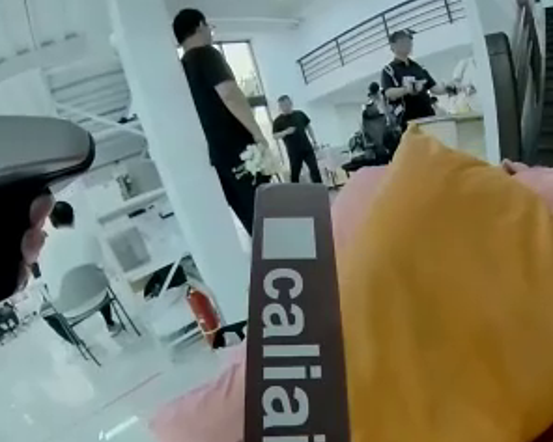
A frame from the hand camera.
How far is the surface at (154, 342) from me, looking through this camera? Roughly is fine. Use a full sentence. The surface at (154, 342) appears at a camera distance of 203 cm.
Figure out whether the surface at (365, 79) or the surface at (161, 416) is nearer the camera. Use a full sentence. From the camera's viewpoint, the closer of the surface at (161, 416) and the surface at (365, 79) is the surface at (161, 416).
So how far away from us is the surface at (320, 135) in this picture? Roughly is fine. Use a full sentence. From the viewpoint of this photo, the surface at (320, 135) is 767 cm away.
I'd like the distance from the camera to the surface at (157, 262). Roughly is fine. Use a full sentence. The surface at (157, 262) has a depth from the camera of 178 cm.
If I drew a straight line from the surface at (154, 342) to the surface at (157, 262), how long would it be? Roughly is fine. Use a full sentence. The distance of the surface at (154, 342) from the surface at (157, 262) is about 76 cm.
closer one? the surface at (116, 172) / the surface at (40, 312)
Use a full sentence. For the surface at (116, 172) versus the surface at (40, 312), closer to the camera is the surface at (116, 172).
